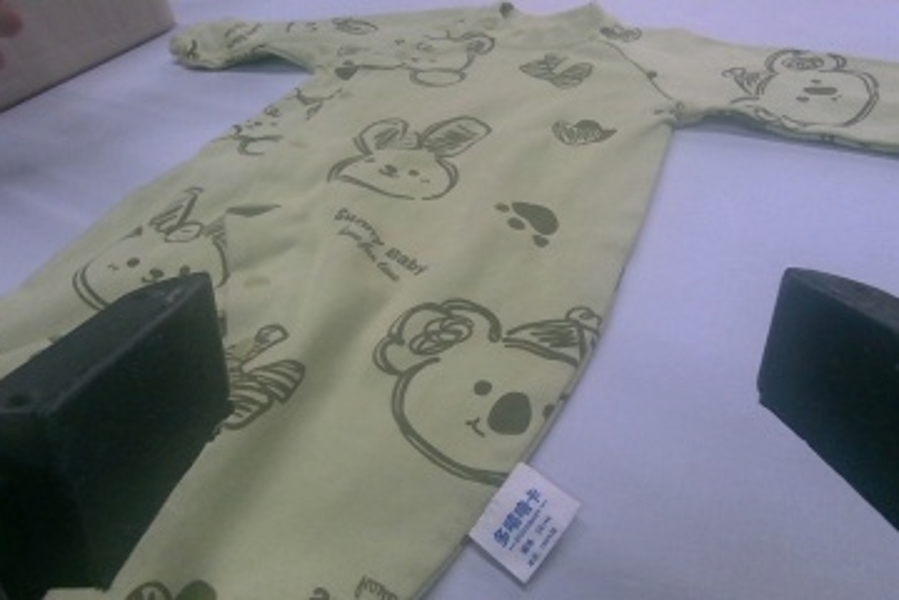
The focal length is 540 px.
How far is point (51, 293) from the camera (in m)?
0.228
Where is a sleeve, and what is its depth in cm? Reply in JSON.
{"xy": [892, 106], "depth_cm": 27.0}
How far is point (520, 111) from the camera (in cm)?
30.8
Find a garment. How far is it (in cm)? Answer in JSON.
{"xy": [405, 218], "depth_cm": 24.8}
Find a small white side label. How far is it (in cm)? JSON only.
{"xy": [530, 513], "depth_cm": 14.8}
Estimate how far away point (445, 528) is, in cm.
14.9
